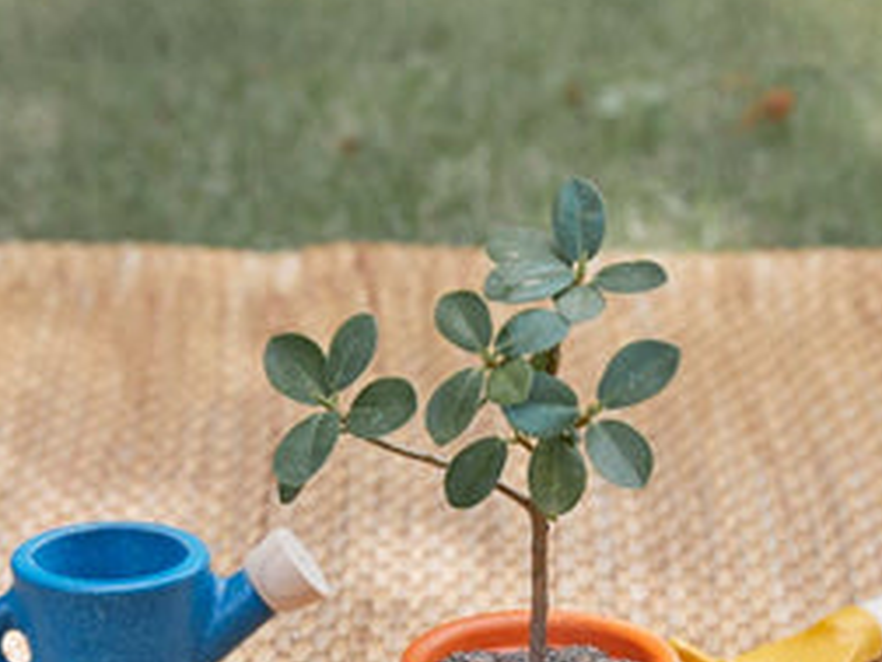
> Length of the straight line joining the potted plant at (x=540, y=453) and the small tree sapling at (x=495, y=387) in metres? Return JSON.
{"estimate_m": 0.03}
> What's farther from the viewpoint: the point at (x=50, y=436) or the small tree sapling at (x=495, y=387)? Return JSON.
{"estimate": "point at (x=50, y=436)"}
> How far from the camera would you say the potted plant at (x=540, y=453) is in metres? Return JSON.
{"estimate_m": 0.99}
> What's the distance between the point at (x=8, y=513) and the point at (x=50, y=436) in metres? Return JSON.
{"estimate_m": 0.07}
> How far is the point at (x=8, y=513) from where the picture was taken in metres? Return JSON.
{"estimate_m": 1.33}
